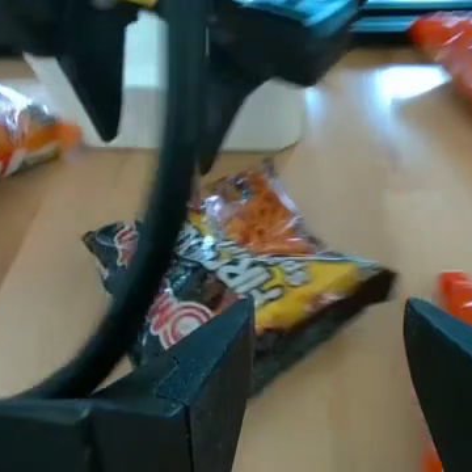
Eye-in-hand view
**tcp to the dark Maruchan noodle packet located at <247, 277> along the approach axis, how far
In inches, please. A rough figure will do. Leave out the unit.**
3

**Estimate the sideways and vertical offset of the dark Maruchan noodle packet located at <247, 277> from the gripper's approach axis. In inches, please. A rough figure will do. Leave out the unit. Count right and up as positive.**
(-1, -1)

